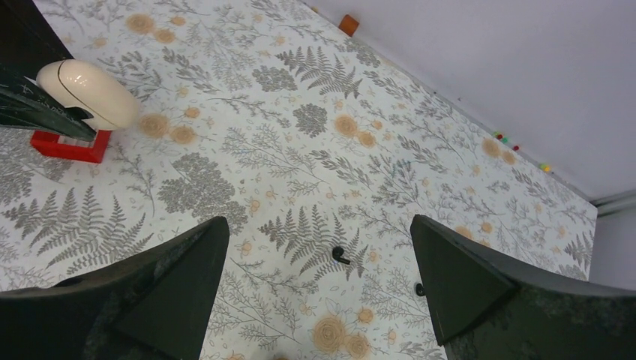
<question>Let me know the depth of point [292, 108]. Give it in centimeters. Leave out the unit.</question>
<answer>52.0</answer>
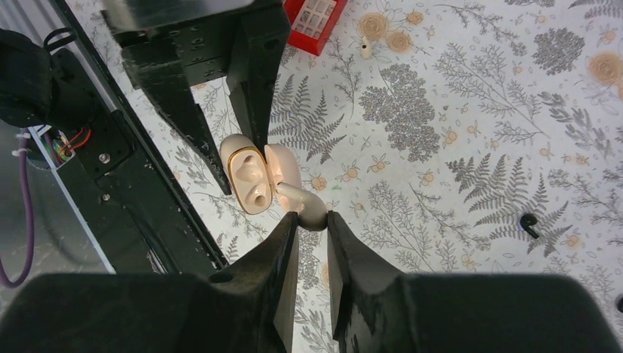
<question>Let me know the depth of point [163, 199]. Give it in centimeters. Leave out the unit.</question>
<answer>42.8</answer>
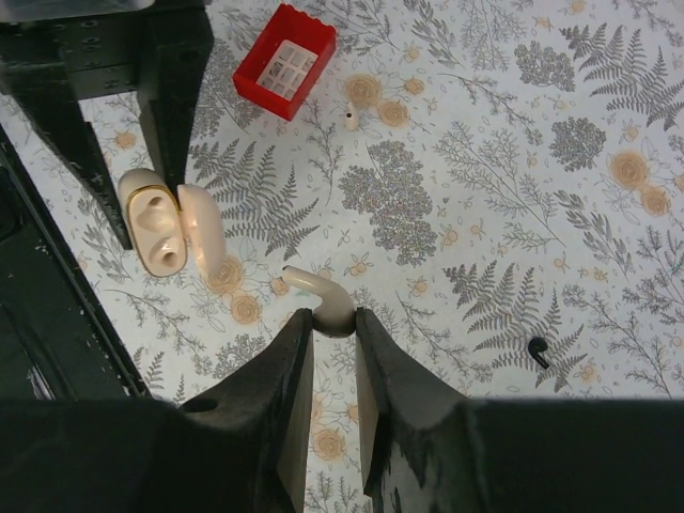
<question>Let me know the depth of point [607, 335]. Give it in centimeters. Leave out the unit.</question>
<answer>44.7</answer>
